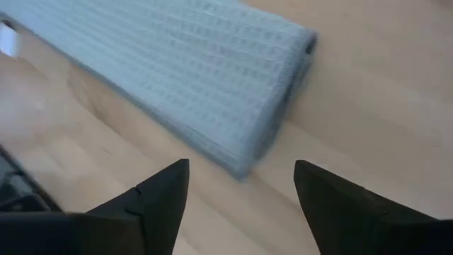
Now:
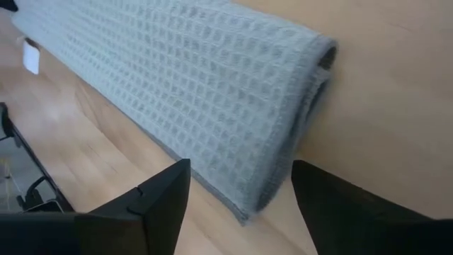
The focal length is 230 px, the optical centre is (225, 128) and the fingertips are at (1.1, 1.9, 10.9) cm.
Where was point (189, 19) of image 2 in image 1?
[202, 12]
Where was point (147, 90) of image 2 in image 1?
[155, 71]
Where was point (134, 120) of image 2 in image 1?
[142, 100]
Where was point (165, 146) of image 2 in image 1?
[172, 120]
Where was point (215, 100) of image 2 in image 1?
[222, 77]
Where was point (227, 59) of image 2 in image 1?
[236, 44]
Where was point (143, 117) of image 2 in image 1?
[151, 95]
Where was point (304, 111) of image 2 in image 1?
[295, 82]
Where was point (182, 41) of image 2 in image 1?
[195, 29]
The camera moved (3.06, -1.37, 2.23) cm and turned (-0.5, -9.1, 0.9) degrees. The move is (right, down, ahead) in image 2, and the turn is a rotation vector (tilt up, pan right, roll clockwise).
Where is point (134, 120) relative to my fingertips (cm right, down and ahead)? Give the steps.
Same point in image 1: (142, 100)
Lens distortion: small
Without the rotation = (142, 100) rotated by (0.5, 9.1, -0.9) degrees = (181, 100)
Shift in x = 181 - 134 = 47 px
Pixels from centre = 181 - 225 = -44 px
Depth = (focal length × move right - pixels from centre × move ahead) / shift = (230 × 3.06 - (-44) × 2.23) / 47 = (703.8 - (-98.12)) / 47 = 801.92 / 47 = 17.1 cm
Right of the camera = (x - centre x) × depth / focal length = (134 - 225) × 17.1 / 230 = -6.8 cm
Down from the camera = (y - centre y) × depth / focal length = (120 - 128) × 17.1 / 230 = -0.6 cm
Offset = (right, down, depth) - fingertips = (-6.8, -0.6, 17.1) - (1.1, 1.9, 10.9) = (-7.9, -2.5, 6.2) cm
Between the fingers? no
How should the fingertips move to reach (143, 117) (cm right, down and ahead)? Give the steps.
Same point in image 1: (151, 95)
Lens distortion: small
Without the rotation = (151, 95) rotated by (0.5, 9.1, -0.9) degrees = (189, 95)
Shift in x = 189 - 143 = 46 px
Pixels from centre = 189 - 225 = -36 px
Depth = (focal length × move right - pixels from centre × move ahead) / shift = (230 × 3.06 - (-36) × 2.23) / 46 = (703.8 - (-80.28)) / 46 = 784.08 / 46 = 17.0 cm
Right of the camera = (x - centre x) × depth / focal length = (143 - 225) × 17.0 / 230 = -6.1 cm
Down from the camera = (y - centre y) × depth / focal length = (117 - 128) × 17.0 / 230 = -0.8 cm
Offset = (right, down, depth) - fingertips = (-6.1, -0.8, 17.0) - (1.1, 1.9, 10.9) = (-7.2, -2.7, 6.1) cm
Between the fingers? no
